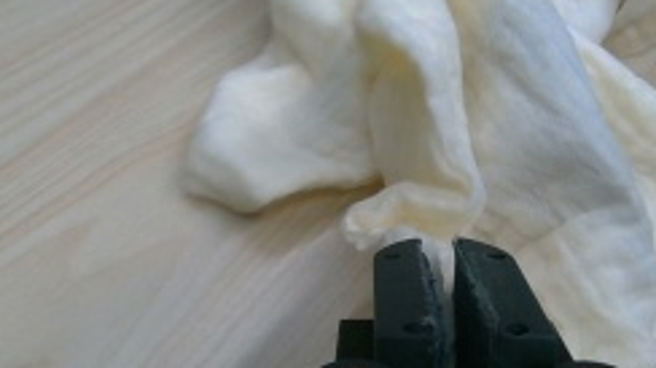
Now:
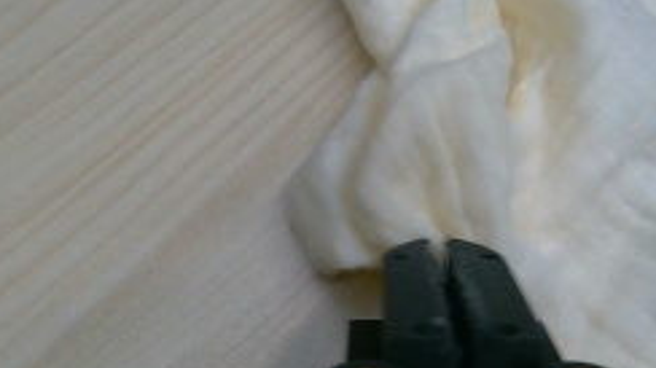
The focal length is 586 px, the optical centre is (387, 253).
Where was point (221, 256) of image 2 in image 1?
[205, 62]
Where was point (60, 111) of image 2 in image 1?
out of view
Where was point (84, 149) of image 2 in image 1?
out of view
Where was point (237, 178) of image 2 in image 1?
[217, 19]
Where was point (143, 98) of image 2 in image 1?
out of view
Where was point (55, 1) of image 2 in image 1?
out of view
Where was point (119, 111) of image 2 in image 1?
out of view
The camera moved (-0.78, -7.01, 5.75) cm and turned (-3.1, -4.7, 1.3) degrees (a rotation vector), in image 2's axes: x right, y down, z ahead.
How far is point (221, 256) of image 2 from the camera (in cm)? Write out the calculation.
Same point in image 1: (205, 62)
Lens distortion: small
With the camera's turn undone = (205, 62) rotated by (3.1, 4.7, -1.3) degrees = (249, 35)
Disparity in y = 35 - 256 = -221 px
Pixels from centre = 35 - 253 = -218 px
Depth = (focal length * move down - pixels from centre * move ahead) / disparity = (586 * (-7.01) - (-218) * 5.75) / (-221) = (-4107.86 - (-1253.5)) / (-221) = -2854.36 / (-221) = 12.9 cm
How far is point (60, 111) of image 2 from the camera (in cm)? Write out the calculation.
Same point in image 1: out of view, so can't triangulate
Depth: about 14.3 cm
